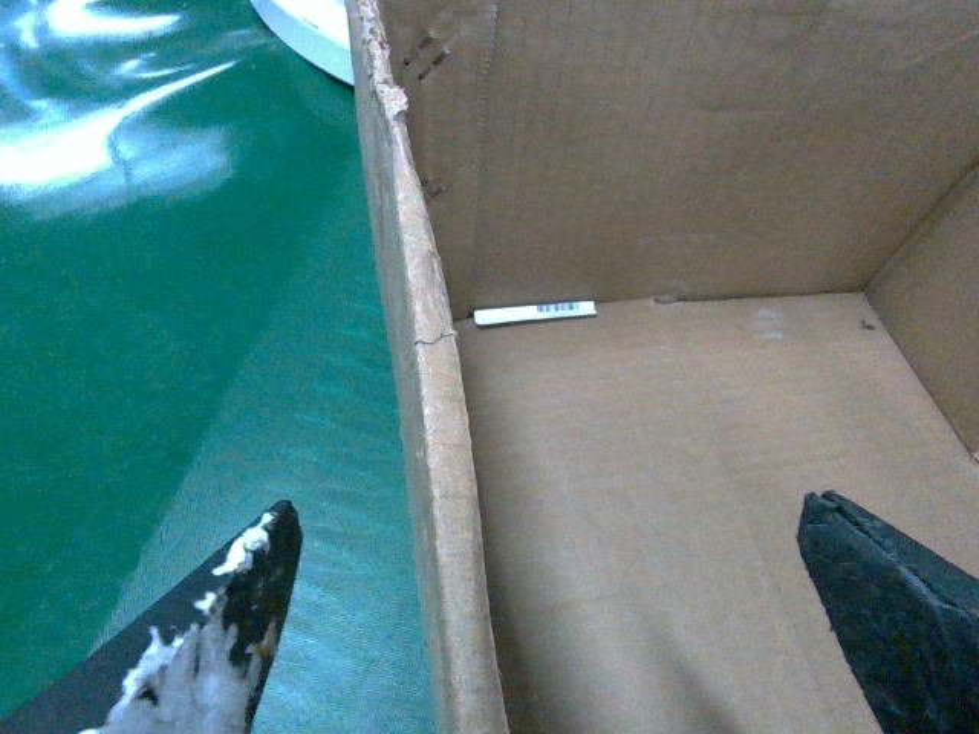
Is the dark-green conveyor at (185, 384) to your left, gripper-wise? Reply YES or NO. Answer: YES.
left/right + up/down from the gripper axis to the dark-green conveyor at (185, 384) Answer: Left 7.0 in / down 3.8 in.
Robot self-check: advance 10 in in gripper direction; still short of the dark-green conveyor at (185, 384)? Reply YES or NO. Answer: NO.
